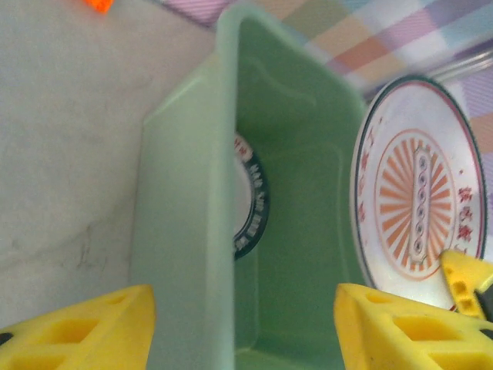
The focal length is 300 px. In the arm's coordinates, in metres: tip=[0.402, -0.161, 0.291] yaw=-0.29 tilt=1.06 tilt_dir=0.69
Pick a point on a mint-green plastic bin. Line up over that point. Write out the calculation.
Mint-green plastic bin: pixel (260, 88)
Where the gripper would land: (36, 298)
Offset right in the picture ≈ 0.170 m
Offset up in the picture ≈ 0.248 m
Picture right, in the arm's axes = (cos(yaw), sin(yaw)) = (cos(-0.29), sin(-0.29)) = (0.958, -0.286)
Picture up, in the arm's axes = (-sin(yaw), cos(yaw)) = (0.286, 0.958)
Move = offset right * picture right + offset up * picture up = 0.170 * (0.958, -0.286) + 0.248 * (0.286, 0.958) = (0.234, 0.189) m
New position = tip + move = (0.402, -0.161) + (0.234, 0.189) = (0.636, 0.028) m
Distance to move = sqrt(0.234^2 + 0.189^2) = 0.301 m
Lined up to begin with (within 0.02 m)? 0.301 >= 0.02, so no
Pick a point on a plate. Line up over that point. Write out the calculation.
Plate: pixel (418, 192)
Where the gripper would land: (36, 298)
Offset right in the picture ≈ 0.176 m
Offset up in the picture ≈ 0.073 m
Picture right, in the arm's axes = (cos(yaw), sin(yaw)) = (cos(-0.29), sin(-0.29)) = (0.958, -0.286)
Picture up, in the arm's axes = (-sin(yaw), cos(yaw)) = (0.286, 0.958)
Move = offset right * picture right + offset up * picture up = 0.176 * (0.958, -0.286) + 0.073 * (0.286, 0.958) = (0.189, 0.020) m
New position = tip + move = (0.402, -0.161) + (0.189, 0.020) = (0.591, -0.141) m
Distance to move = sqrt(0.189^2 + 0.020^2) = 0.190 m
Lined up to begin with (within 0.02 m)? 0.190 >= 0.02, so no
